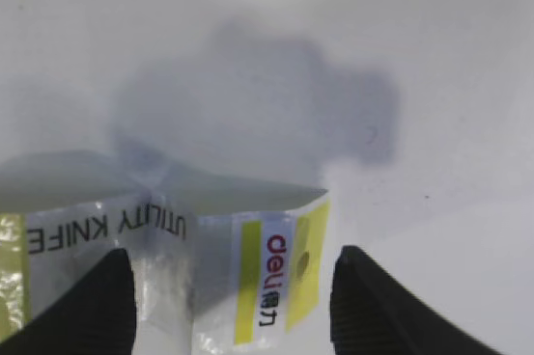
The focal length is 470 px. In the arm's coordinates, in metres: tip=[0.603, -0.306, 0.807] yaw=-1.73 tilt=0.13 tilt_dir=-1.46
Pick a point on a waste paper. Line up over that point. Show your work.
Waste paper: at (214, 238)
Going straight down, the gripper lands at: (230, 261)
Offset right in the image ≈ -0.005 m
Offset up in the image ≈ 0.009 m
Image right, in the arm's axes = (cos(yaw), sin(yaw)) = (cos(-1.73), sin(-1.73)) = (-0.159, -0.987)
Image up, in the arm's axes = (-sin(yaw), cos(yaw)) = (0.987, -0.159)
Move = offset right · image right + offset up · image up = -0.005 · (-0.159, -0.987) + 0.009 · (0.987, -0.159) = (0.010, 0.004) m
Target = tip + move = (0.603, -0.306) + (0.010, 0.004) = (0.613, -0.302) m
Distance to move = √(0.010² + 0.004²) = 0.011 m
Already lined up (within 0.02 m)? 0.011 < 0.02, so yes
